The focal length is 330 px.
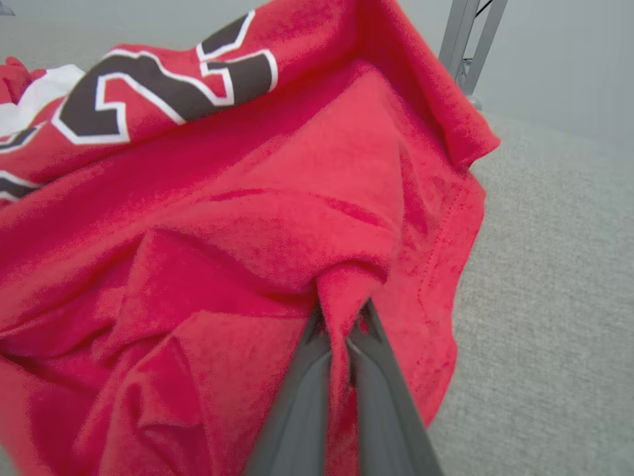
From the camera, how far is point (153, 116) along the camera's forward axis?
0.409ft

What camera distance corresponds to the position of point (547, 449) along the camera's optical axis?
9.8 cm

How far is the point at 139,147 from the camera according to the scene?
0.422ft

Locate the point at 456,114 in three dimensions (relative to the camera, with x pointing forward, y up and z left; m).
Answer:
(0.150, 0.057, -0.065)

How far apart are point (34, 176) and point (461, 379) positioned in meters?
0.171

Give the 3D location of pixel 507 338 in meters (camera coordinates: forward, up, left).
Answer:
(0.124, -0.041, -0.078)

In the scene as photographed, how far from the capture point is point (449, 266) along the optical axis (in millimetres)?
141

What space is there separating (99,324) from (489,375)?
0.457 ft

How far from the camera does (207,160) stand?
0.460 ft

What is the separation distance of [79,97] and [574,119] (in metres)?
0.586

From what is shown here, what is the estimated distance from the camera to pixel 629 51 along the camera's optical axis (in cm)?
38.4

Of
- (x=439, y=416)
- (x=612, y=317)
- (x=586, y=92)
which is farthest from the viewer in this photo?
(x=586, y=92)

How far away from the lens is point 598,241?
160mm

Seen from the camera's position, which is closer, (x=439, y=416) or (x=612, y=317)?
(x=439, y=416)

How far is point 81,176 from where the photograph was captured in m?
0.122

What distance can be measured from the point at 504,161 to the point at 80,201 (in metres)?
0.227

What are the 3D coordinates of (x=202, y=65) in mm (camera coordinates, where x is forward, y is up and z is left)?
(136, 68, 45)

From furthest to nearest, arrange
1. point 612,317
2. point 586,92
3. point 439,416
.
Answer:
point 586,92
point 612,317
point 439,416

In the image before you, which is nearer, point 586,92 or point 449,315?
point 449,315

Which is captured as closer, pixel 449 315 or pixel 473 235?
pixel 449 315

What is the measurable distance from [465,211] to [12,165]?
186mm

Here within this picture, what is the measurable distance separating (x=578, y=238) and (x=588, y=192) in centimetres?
5.0

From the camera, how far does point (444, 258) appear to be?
0.143m
